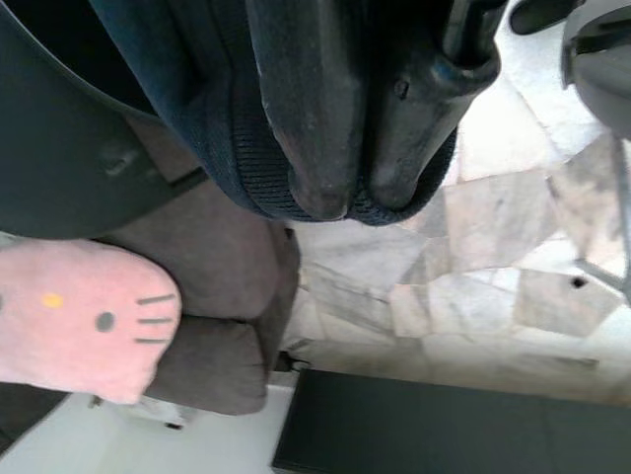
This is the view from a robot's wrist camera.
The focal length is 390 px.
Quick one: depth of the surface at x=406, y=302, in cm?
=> 129.0
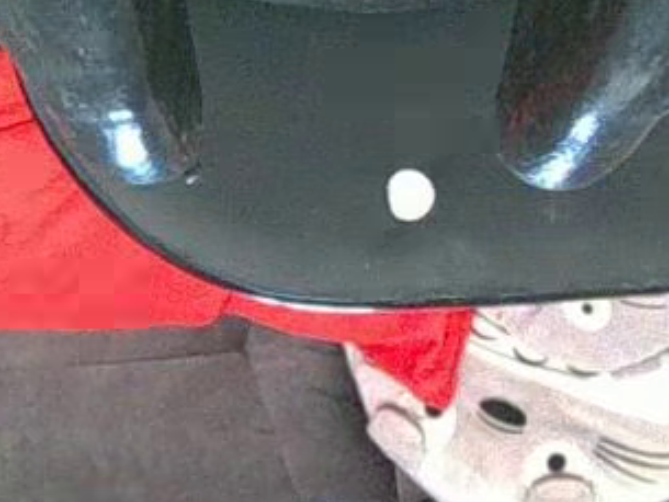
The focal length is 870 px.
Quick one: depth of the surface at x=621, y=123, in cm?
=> 8.5
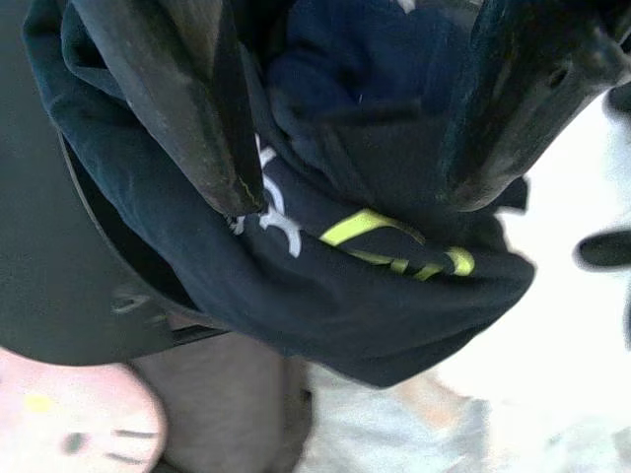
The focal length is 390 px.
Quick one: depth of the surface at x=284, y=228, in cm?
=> 15.0
